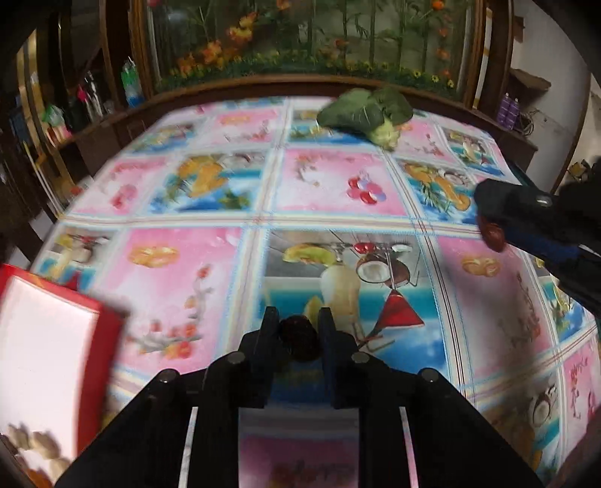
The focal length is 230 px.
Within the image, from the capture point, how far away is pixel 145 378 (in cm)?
10.7

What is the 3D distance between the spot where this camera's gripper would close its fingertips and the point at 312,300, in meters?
0.018

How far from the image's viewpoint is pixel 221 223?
7.49 inches

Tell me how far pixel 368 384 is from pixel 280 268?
0.108m

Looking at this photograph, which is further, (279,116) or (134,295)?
(279,116)

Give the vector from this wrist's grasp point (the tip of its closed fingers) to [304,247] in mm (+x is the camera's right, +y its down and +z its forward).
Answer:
(5, -39, 43)

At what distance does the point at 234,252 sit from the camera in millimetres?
170

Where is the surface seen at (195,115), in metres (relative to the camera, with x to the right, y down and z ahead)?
(-0.211, -0.285, 0.382)

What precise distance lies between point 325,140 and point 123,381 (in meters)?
0.350

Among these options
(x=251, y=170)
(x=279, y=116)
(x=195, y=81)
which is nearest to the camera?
(x=251, y=170)

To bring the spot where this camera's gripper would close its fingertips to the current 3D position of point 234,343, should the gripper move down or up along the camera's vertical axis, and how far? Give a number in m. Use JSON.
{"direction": "down", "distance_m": 0.019}

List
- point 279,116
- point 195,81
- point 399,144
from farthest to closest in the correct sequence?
point 195,81, point 279,116, point 399,144

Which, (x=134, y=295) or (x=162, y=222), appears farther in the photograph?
(x=162, y=222)

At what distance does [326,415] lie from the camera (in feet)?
0.331

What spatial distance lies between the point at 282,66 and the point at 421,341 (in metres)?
1.247

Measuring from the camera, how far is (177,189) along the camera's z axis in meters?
0.227

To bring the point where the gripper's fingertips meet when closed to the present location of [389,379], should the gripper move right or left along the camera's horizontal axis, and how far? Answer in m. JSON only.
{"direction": "right", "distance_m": 0.031}

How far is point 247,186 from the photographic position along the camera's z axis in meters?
0.224

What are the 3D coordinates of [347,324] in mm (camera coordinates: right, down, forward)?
(30, 43, 135)

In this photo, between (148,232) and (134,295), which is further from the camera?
(148,232)

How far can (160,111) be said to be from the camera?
92.5 centimetres

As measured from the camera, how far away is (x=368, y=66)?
0.834m

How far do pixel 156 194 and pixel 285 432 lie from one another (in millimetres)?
259

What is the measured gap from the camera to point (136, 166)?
271mm

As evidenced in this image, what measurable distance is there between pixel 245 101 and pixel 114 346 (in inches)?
18.58

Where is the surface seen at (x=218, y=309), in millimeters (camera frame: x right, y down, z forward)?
(-51, 36, 141)

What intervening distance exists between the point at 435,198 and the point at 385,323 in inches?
6.55
